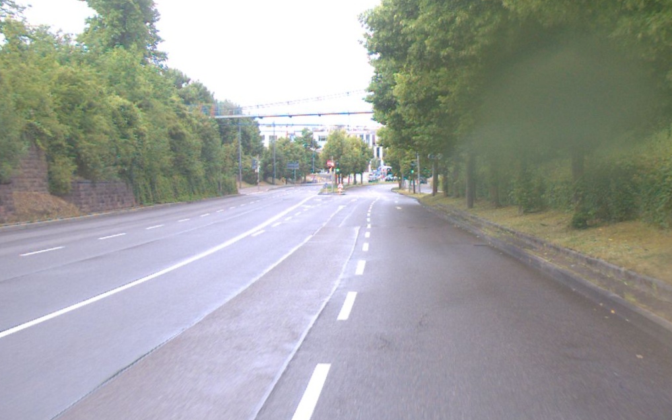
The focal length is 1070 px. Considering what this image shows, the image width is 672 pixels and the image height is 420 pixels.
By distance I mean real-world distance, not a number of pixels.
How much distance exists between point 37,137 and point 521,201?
17.9 meters

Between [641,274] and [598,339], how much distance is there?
3.52 meters

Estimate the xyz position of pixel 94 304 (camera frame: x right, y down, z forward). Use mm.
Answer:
(-2979, 1116, 13652)

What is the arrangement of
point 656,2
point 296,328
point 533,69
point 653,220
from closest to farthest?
1. point 296,328
2. point 656,2
3. point 653,220
4. point 533,69

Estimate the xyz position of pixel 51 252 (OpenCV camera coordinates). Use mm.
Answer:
(-5883, 831, 22954)

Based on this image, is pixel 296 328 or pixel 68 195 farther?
pixel 68 195

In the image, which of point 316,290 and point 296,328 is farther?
point 316,290

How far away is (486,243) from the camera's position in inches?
1054

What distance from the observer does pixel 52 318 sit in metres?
12.2

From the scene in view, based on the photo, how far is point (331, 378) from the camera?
852 centimetres

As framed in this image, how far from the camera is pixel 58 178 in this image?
40.9 metres

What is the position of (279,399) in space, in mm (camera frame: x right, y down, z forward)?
(-388, 1274, 7630)

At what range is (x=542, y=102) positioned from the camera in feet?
68.5

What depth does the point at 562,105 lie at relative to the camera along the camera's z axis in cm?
2127

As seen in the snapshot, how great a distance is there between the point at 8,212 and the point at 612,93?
1838 cm

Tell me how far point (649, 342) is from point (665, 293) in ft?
7.83

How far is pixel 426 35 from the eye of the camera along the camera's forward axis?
23599 mm

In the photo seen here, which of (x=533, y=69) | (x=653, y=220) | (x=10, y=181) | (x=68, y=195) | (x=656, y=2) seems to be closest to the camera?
(x=656, y=2)

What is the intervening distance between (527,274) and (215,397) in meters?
10.7

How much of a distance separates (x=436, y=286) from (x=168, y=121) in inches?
1887

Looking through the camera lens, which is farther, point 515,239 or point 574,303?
point 515,239

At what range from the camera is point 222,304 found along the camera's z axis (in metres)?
13.7

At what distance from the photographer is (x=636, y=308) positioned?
11794 millimetres
